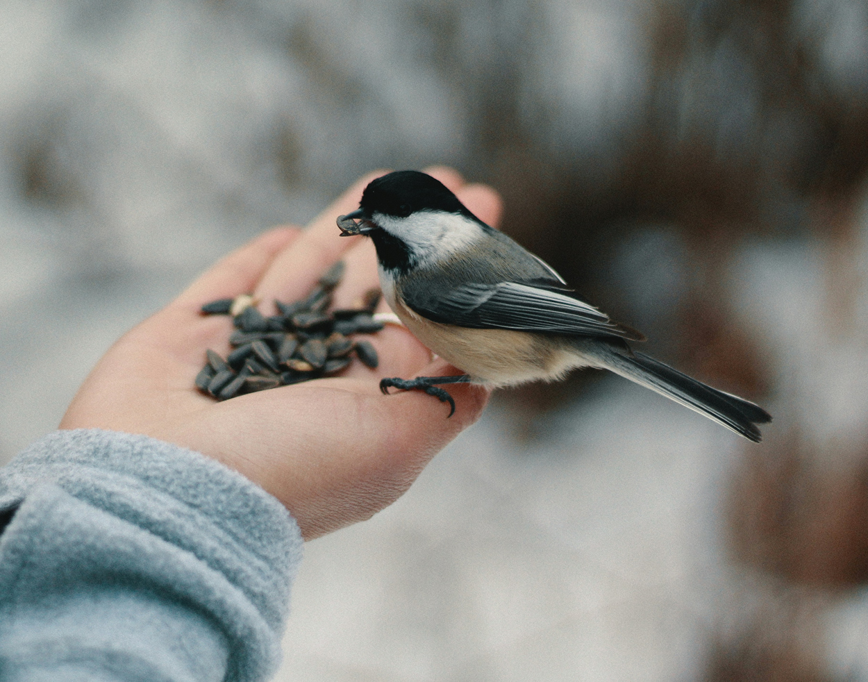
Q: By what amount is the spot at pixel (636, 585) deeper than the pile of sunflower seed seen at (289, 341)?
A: Estimated 5.5 centimeters.
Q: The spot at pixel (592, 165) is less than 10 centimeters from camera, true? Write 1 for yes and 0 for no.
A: 0
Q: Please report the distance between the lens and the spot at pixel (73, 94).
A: Depth: 29.1 centimeters.
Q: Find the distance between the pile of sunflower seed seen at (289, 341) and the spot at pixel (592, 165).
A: My estimate is 11.7 centimeters.
